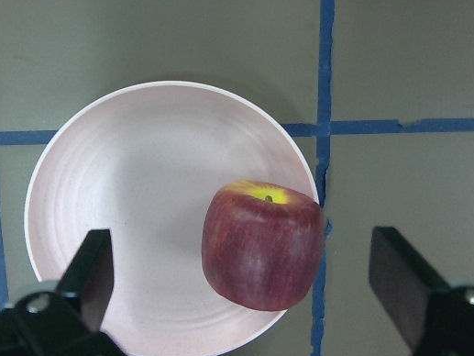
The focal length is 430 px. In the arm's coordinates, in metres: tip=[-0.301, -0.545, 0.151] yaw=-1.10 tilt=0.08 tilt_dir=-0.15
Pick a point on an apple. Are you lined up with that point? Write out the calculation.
Apple: at (263, 228)
Spot straight below the gripper: (220, 163)
Offset right in the image ≈ 0.020 m
Offset up in the image ≈ -0.023 m
Image right, in the arm's axes = (cos(yaw), sin(yaw)) = (cos(-1.10), sin(-1.10)) = (0.454, -0.891)
Image up, in the arm's axes = (-sin(yaw), cos(yaw)) = (0.891, 0.454)
Move = offset right × image right + offset up × image up = 0.020 × (0.454, -0.891) + (-0.023) × (0.891, 0.454) = (-0.011, -0.028) m
Goal = tip + move = (-0.301, -0.545) + (-0.011, -0.028) = (-0.312, -0.573) m
Length of the move = √((-0.011)² + (-0.028)²) = 0.030 m
Lined up (within 0.02 m)? 0.030 ≥ 0.02, so no
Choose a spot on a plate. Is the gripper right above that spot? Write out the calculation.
Plate: at (137, 165)
Spot straight below the gripper: (220, 163)
Offset right in the image ≈ -0.059 m
Offset up in the image ≈ 0.000 m
Image right, in the arm's axes = (cos(yaw), sin(yaw)) = (cos(-1.10), sin(-1.10)) = (0.454, -0.891)
Image up, in the arm's axes = (-sin(yaw), cos(yaw)) = (0.891, 0.454)
Move = offset right × image right + offset up × image up = -0.059 × (0.454, -0.891) + 0.000 × (0.891, 0.454) = (-0.027, 0.053) m
Goal = tip + move = (-0.301, -0.545) + (-0.027, 0.053) = (-0.328, -0.492) m
Length of the move = √((-0.027)² + 0.053²) = 0.059 m
Lined up (within 0.02 m)? 0.059 ≥ 0.02, so no
